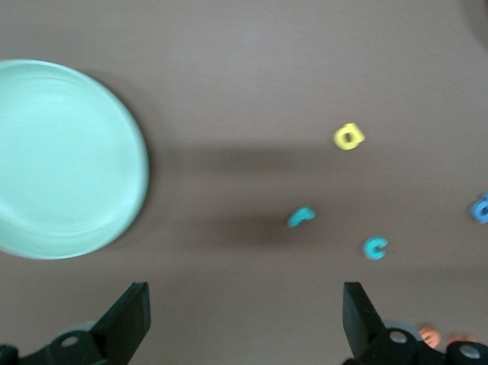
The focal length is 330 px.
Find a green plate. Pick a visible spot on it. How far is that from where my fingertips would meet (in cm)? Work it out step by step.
Where the fingertips would meet: at (247, 289), depth ≈ 16.4 cm
Green plate: at (71, 159), depth ≈ 34.1 cm
Forward = object depth − fingertip depth = 34.1 − 16.4 = 17.7 cm
Right of the fingertips ≈ -19.4 cm
Down from the fingertips ≈ -6.8 cm
Distance = √(forward² + right² + down²) = √(17.7² + (-19.4)² + (-6.8)²) = 27.1 cm
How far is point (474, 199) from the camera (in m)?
0.381
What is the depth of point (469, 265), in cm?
39.7
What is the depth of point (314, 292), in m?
0.391
